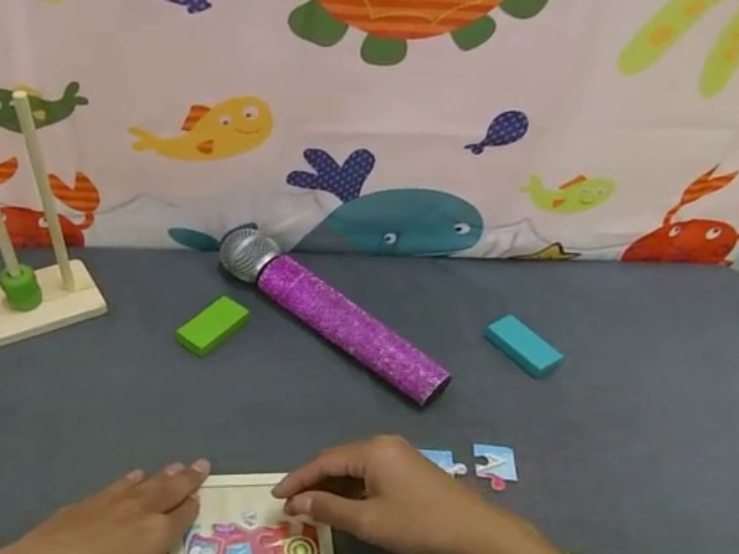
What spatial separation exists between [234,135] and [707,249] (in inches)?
19.23

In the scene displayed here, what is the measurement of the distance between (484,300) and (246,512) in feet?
1.056

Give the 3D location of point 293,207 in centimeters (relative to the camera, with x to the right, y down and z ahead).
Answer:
(-7.0, -6.9, 64.6)

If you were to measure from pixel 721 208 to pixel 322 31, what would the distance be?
42.5cm

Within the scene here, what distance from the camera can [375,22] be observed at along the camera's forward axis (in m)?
0.522

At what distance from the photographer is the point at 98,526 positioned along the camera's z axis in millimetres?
382

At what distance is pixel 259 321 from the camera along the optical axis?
2.005 ft

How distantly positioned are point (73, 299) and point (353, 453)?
310 mm

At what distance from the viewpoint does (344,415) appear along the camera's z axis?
1.803 feet

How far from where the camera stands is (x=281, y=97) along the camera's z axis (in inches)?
22.11

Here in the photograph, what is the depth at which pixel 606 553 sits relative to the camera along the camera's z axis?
510mm

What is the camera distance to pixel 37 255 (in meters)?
0.655

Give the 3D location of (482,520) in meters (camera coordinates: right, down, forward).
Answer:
(0.061, 0.150, 0.398)

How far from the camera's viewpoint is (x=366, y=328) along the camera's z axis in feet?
1.889

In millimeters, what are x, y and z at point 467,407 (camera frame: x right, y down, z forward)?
(76, 116, 581)

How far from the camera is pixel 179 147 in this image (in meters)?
0.580
